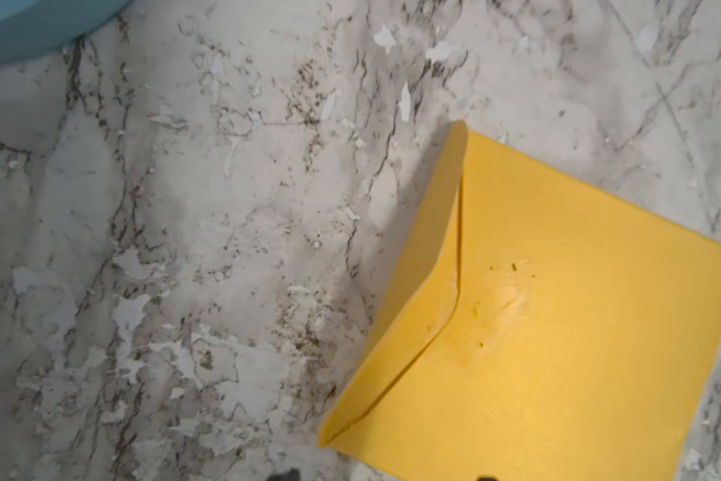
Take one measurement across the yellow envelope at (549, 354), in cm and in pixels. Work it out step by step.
True span ≈ 10.5 cm
Edges: (389, 285), (693, 417)
Apparent span = √((693 - 389)² + (417 - 285)²) = 331 px
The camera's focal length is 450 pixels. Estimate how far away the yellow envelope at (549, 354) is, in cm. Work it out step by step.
Distance = focal length × true span / apparent span = 450 × 10.5 / 331 = 14.3 cm
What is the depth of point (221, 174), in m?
0.15
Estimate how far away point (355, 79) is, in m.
0.16
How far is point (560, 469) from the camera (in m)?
0.14
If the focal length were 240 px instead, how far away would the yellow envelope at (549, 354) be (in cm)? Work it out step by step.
Distance = focal length × true span / apparent span = 240 × 10.5 / 331 = 7.6 cm
